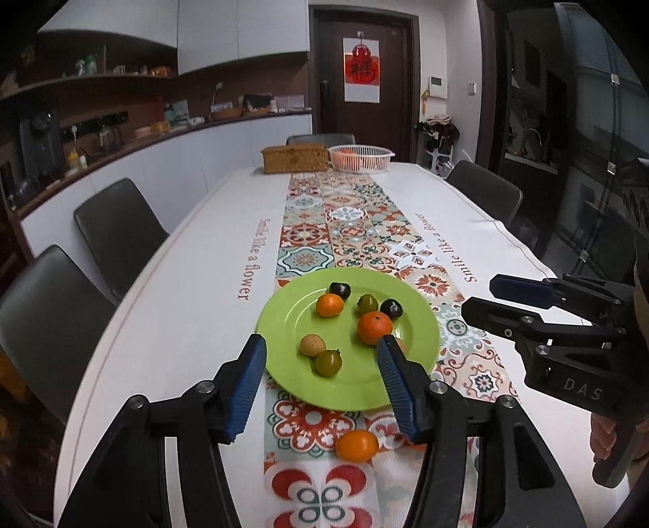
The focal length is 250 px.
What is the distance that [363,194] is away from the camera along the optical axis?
0.70 metres

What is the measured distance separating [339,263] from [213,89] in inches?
83.15

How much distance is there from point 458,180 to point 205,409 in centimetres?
97.0

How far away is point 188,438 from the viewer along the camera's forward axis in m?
0.05

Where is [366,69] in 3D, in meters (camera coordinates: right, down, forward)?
(0.403, -1.871, 1.667)

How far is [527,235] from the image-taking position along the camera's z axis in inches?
64.16

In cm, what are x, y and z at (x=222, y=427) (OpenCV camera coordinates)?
(-3.2, 4.9, 6.6)

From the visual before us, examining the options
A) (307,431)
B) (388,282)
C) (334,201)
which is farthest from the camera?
(334,201)

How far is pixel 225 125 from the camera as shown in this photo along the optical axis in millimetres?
1531

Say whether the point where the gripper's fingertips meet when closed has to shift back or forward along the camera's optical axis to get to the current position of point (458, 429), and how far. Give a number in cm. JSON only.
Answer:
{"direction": "back", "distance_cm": 7.4}

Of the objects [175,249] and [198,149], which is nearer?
[175,249]

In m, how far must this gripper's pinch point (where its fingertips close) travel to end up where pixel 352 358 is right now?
0.16

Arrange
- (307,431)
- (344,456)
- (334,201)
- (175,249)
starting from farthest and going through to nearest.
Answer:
(334,201)
(175,249)
(307,431)
(344,456)

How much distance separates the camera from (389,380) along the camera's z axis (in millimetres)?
103

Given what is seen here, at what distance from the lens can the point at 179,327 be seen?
0.31 meters

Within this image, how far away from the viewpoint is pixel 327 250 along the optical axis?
1.497ft

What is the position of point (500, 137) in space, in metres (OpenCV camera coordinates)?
(1.355, -1.044, 1.307)

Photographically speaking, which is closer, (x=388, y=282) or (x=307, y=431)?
(x=307, y=431)

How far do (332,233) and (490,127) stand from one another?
177.2 cm

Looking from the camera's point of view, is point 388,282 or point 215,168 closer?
point 388,282

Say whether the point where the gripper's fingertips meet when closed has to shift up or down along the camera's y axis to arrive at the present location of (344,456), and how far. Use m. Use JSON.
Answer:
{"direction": "down", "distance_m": 0.120}

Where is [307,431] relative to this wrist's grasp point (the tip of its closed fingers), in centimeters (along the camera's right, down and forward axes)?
(-1.3, 11.5, 7.6)

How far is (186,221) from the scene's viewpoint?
0.61 m

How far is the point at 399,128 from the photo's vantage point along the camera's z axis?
79.86 inches

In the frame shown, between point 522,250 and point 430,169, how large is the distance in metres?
1.75

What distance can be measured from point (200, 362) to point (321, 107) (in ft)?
7.50

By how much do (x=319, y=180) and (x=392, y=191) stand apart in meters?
0.25
